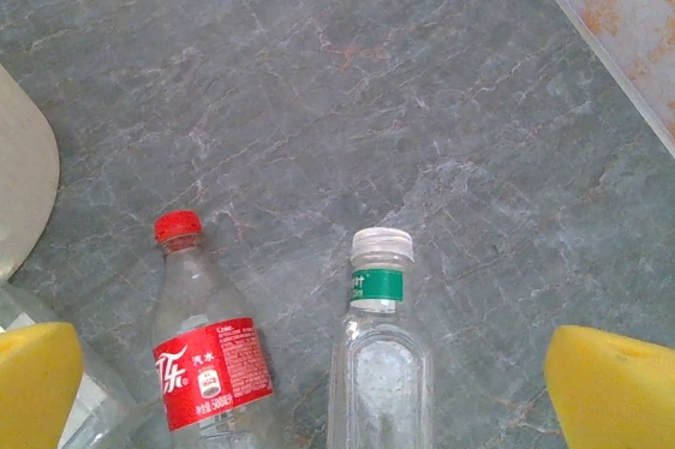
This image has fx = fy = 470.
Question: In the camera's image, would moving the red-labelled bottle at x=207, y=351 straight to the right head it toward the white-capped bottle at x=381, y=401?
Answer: yes

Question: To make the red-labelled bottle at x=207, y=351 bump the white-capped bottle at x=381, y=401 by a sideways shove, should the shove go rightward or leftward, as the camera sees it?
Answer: rightward

